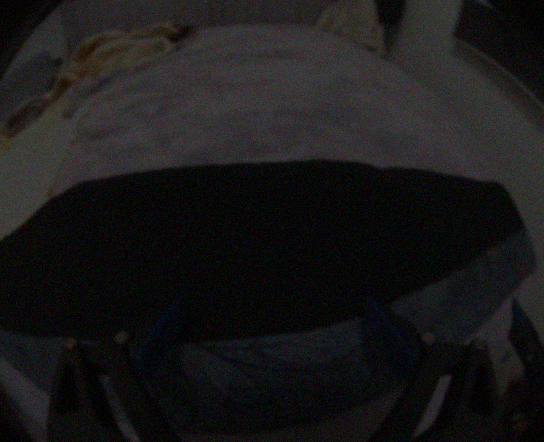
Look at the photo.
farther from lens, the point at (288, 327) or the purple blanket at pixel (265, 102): The purple blanket at pixel (265, 102)
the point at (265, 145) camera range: 19.4 cm
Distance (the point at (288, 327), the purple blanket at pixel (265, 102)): 26.4 cm
